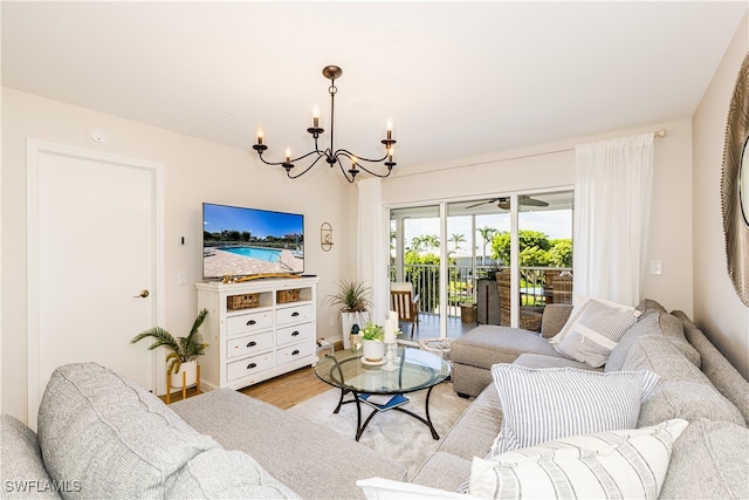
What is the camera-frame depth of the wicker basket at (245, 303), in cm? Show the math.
Edge pixels: (226, 303), (259, 300)
Real span parallel to the image plane ≈ 31.9 cm
Span in the image = sqrt((259 - 226)^2 + (303 - 300)^2) = 33 px
Focal length ≈ 340 px
Depth = focal length * real span / span in the image = 340 * 31.9 / 33 = 328.7 cm
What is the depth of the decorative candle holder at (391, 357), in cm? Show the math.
Edge pixels: (393, 343), (390, 371)
Real span parallel to the image plane ≈ 21.7 cm
Span in the image = sqrt((393 - 390)^2 + (371 - 343)^2) = 28 px
Depth = focal length * real span / span in the image = 340 * 21.7 / 28 = 263.5 cm
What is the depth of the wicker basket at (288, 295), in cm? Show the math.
Edge pixels: (276, 297), (300, 295)
Real span parallel to the image plane ≈ 26.6 cm
Span in the image = sqrt((300 - 276)^2 + (297 - 295)^2) = 24 px
Depth = focal length * real span / span in the image = 340 * 26.6 / 24 = 376.8 cm
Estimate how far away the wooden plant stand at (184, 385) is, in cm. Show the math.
Edge pixels: (200, 366), (166, 403)
Real span parallel to the image plane ≈ 42.7 cm
Span in the image = sqrt((200 - 166)^2 + (403 - 366)^2) = 50 px
Depth = focal length * real span / span in the image = 340 * 42.7 / 50 = 290.4 cm
